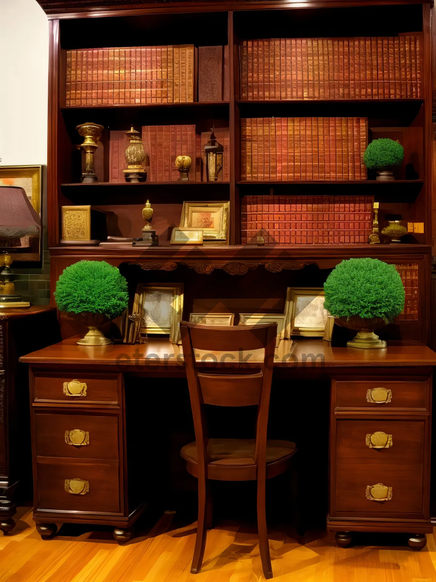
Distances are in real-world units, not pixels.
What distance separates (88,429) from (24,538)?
1.94ft

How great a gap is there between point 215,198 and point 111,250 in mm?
624

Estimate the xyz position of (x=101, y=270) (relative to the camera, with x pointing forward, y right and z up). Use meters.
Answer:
(2.40, -0.53, 0.09)

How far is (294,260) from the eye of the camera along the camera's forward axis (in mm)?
2494

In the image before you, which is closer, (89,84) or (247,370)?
(247,370)

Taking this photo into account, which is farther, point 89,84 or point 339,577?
point 89,84

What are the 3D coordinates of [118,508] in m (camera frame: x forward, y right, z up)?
(2.16, -0.41, -0.90)

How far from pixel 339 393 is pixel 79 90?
1942 millimetres

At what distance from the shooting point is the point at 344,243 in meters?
2.58

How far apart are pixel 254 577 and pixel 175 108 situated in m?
2.13

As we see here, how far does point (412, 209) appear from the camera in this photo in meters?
2.66

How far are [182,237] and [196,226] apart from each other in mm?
161

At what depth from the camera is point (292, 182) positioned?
2547mm

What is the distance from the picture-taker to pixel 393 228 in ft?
8.38

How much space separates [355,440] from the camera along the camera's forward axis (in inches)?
82.3

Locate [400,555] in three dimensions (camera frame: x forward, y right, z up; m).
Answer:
(2.12, 0.74, -1.07)

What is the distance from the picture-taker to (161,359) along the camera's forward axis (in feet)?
6.89

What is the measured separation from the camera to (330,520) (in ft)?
6.94

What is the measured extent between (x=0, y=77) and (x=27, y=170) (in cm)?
54

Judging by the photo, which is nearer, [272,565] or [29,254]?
[272,565]

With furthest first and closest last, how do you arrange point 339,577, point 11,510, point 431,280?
1. point 431,280
2. point 11,510
3. point 339,577

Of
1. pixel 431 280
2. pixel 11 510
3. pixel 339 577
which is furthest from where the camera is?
pixel 431 280

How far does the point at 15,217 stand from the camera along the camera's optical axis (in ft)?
8.15
